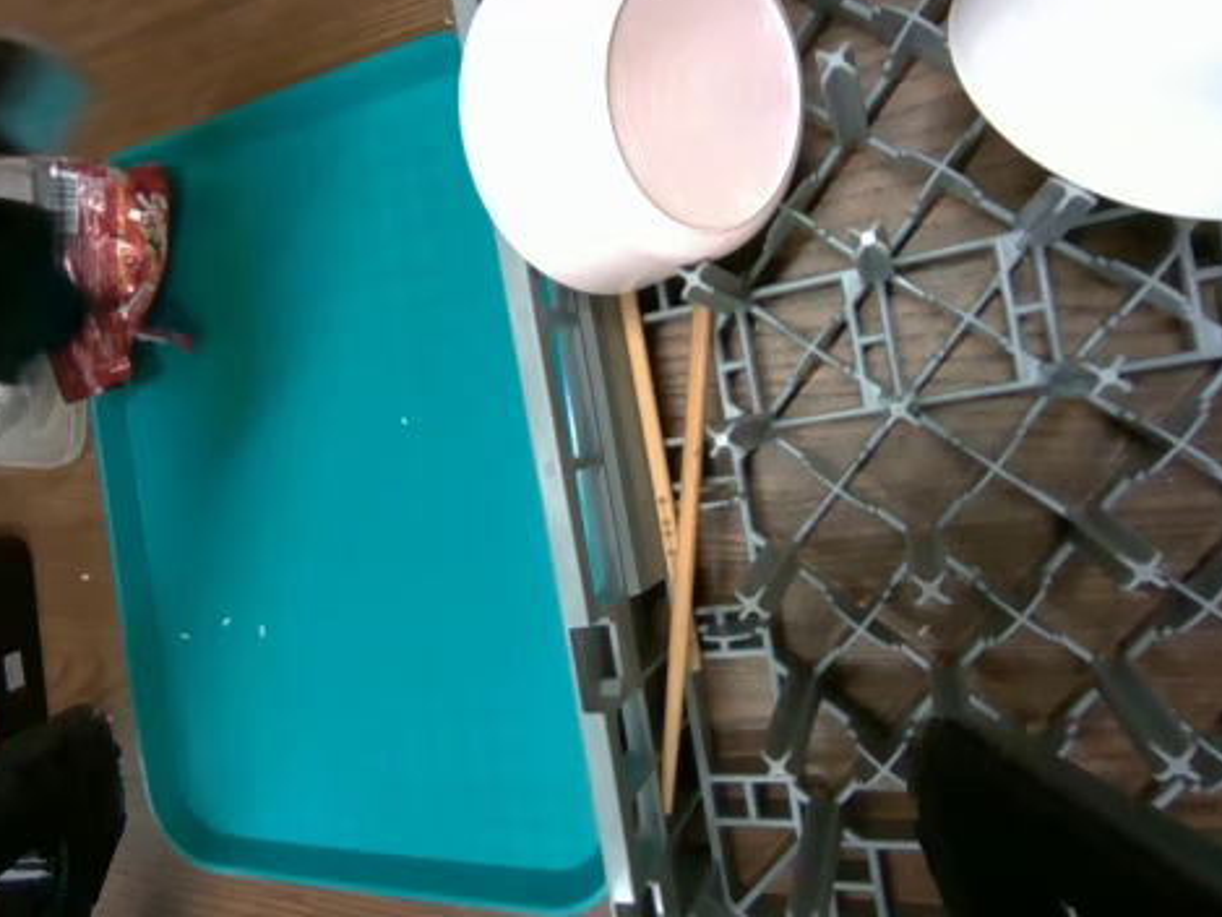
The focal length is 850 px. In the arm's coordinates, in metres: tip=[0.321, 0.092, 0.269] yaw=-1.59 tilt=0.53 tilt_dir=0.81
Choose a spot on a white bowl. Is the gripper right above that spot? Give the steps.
White bowl: at (634, 97)
Spot straight below the gripper: (787, 481)
Error right in the picture: about -0.032 m
Error up in the picture: about 0.121 m
Picture right, in the arm's axes = (cos(yaw), sin(yaw)) = (cos(-1.59), sin(-1.59)) = (-0.019, -1.000)
Picture up, in the arm's axes = (-sin(yaw), cos(yaw)) = (1.000, -0.019)
Move = error right * picture right + error up * picture up = -0.032 * (-0.019, -1.000) + 0.121 * (1.000, -0.019) = (0.122, 0.030) m
Target = tip + move = (0.321, 0.092) + (0.122, 0.030) = (0.443, 0.122) m
Distance to move = sqrt(0.122^2 + 0.030^2) = 0.126 m
Lined up (within 0.02 m)? 0.126 >= 0.02, so no
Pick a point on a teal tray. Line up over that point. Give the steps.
Teal tray: at (355, 707)
Spot straight below the gripper: (787, 481)
Error right in the picture: about -0.215 m
Error up in the picture: about -0.131 m
Picture right, in the arm's axes = (cos(yaw), sin(yaw)) = (cos(-1.59), sin(-1.59)) = (-0.019, -1.000)
Picture up, in the arm's axes = (-sin(yaw), cos(yaw)) = (1.000, -0.019)
Move = error right * picture right + error up * picture up = -0.215 * (-0.019, -1.000) + (-0.131) * (1.000, -0.019) = (-0.127, 0.217) m
Target = tip + move = (0.321, 0.092) + (-0.127, 0.217) = (0.194, 0.309) m
Distance to move = sqrt((-0.127)^2 + 0.217^2) = 0.251 m
Lined up before the move (within 0.02 m)? 0.251 >= 0.02, so no
